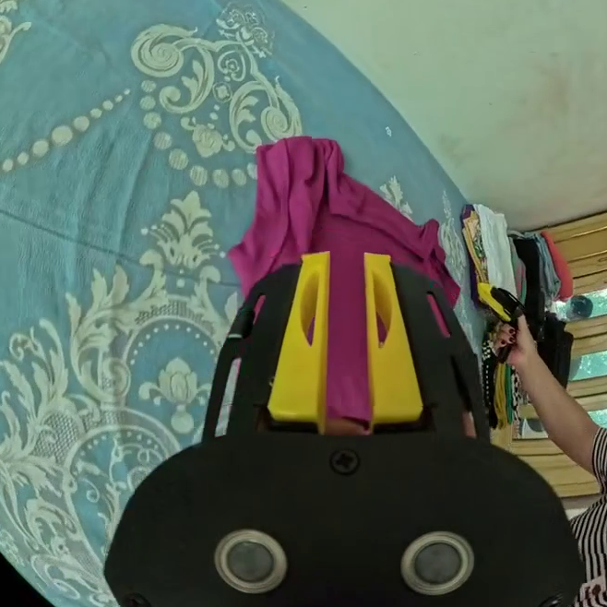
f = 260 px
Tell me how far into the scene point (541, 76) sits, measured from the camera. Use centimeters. 44.7 centimeters
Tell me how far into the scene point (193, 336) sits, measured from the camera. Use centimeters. 31.5 centimeters
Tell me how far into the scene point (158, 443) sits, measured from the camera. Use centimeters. 26.6 centimeters
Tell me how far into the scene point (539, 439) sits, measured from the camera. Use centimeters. 165.8 centimeters
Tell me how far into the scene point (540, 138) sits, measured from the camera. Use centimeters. 78.0 centimeters
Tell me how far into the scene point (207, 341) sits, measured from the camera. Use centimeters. 32.7 centimeters
